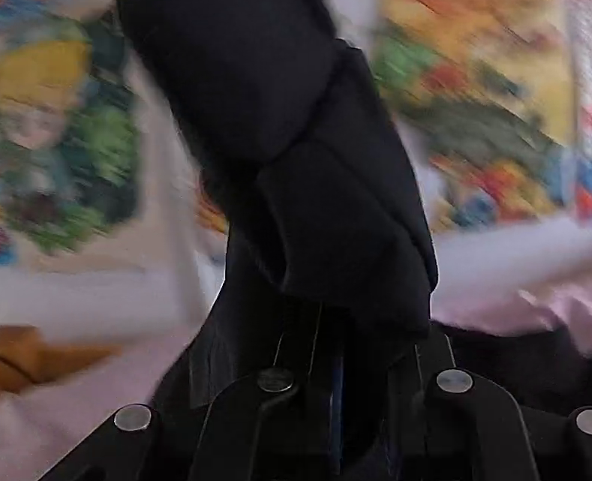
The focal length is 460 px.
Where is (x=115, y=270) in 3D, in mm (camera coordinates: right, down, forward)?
(-233, 44, 565)

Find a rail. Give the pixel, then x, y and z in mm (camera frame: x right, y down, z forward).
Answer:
(4,363), at (-437, 198, 574)

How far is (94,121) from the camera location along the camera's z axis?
498 mm

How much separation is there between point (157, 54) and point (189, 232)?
49.5 cm

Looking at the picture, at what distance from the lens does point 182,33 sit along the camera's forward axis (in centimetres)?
6.4

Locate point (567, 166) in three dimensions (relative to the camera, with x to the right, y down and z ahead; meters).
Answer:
(0.365, -0.091, 0.539)

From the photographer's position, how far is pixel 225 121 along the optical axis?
7.1cm

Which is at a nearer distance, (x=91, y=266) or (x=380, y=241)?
(x=380, y=241)

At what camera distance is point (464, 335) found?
532 mm

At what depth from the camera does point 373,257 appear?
8.3cm

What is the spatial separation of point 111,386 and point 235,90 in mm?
524

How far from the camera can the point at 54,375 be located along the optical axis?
0.588 meters

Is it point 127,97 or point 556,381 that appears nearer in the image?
point 556,381

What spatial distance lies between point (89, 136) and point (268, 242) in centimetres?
50.0

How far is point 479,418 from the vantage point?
68 mm

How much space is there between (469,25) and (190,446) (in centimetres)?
53.9

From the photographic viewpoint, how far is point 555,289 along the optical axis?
599 mm
